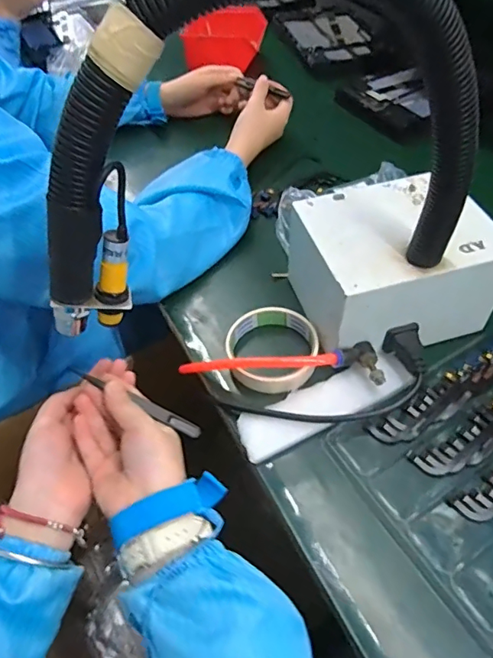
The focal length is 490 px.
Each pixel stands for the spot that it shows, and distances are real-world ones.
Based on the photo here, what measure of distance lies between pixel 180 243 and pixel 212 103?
1.121 feet

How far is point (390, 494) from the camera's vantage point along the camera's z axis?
386mm

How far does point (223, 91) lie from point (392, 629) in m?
0.701

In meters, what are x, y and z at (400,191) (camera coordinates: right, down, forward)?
(0.143, -0.128, 0.459)

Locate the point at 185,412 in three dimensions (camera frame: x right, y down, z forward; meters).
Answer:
(-0.088, 0.118, 0.705)

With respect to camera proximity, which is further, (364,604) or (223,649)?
(364,604)

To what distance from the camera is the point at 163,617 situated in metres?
0.276

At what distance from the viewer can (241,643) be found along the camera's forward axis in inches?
10.32

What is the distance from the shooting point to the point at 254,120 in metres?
0.642

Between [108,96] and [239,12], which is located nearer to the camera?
[108,96]

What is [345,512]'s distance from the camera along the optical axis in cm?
38.7

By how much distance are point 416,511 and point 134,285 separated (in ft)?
1.048

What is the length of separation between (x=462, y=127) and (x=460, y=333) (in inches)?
8.65

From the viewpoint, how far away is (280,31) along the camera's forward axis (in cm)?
92.4

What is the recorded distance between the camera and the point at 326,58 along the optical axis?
837 millimetres

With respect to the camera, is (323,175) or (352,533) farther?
(323,175)

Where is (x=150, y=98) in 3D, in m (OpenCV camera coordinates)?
(-0.144, -0.344, 0.726)

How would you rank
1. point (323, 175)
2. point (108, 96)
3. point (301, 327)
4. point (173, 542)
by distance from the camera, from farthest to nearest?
point (323, 175) > point (301, 327) > point (173, 542) > point (108, 96)

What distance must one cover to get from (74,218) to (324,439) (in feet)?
0.861

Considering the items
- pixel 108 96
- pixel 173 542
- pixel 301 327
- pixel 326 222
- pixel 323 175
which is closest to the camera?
pixel 108 96

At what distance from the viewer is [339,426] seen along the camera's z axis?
0.421 metres

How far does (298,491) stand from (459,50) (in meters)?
0.321

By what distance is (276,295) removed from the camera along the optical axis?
0.581 metres
